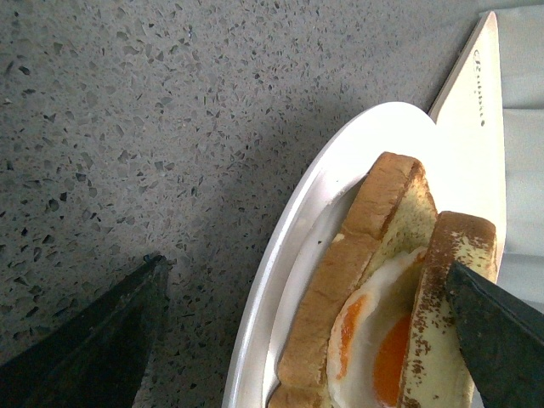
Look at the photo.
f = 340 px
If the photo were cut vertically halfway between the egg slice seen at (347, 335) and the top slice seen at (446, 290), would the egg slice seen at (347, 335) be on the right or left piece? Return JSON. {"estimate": "left"}
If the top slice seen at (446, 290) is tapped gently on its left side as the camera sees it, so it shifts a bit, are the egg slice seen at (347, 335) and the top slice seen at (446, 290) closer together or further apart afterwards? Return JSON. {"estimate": "further apart"}
